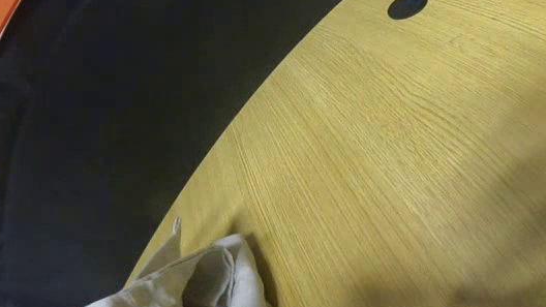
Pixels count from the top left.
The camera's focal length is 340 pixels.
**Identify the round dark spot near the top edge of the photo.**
A dark round hole or disc in the tabletop

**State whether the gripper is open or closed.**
It can't be told from this photo, as the gripper's jaws aren't clearly visible.

**How distant is the spot at pixel (331, 85) from the spot at pixel (208, 305) (centimetres)? Number only.**
32.3

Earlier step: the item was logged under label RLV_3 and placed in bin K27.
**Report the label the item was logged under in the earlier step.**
The item was logged under label RLV_3.

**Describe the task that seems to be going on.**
Some pale fabric seems to be being handled at a table, but the exact task isn't clear.

